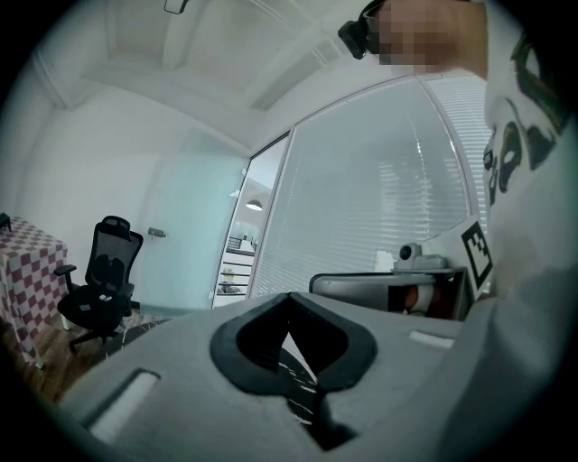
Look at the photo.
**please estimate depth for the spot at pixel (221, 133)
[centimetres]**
160.7cm

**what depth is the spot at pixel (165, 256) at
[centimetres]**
122.7cm

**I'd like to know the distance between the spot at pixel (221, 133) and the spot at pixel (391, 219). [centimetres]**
219.8cm

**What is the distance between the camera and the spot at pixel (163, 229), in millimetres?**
1220mm

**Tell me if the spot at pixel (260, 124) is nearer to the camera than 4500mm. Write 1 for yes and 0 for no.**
1

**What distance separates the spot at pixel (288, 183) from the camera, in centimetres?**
100.7cm

